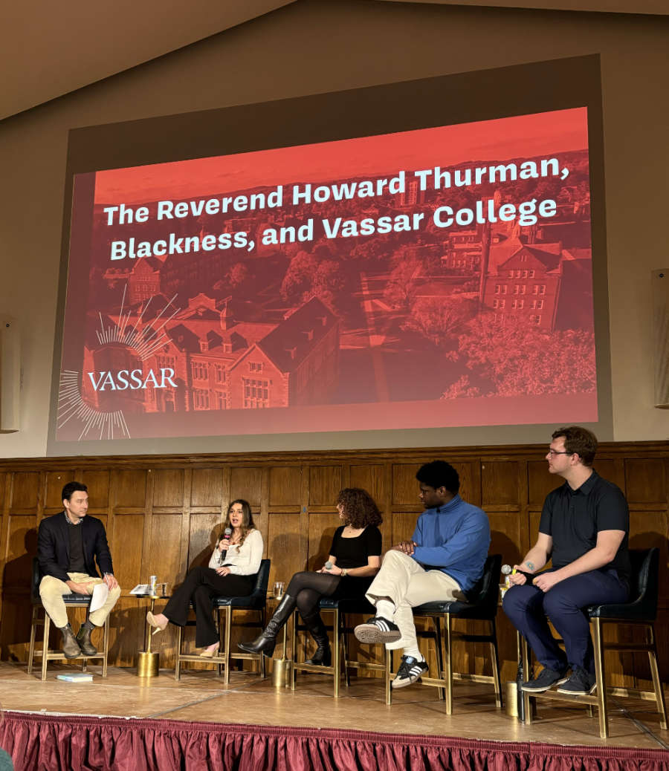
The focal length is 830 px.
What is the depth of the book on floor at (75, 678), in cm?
487.1
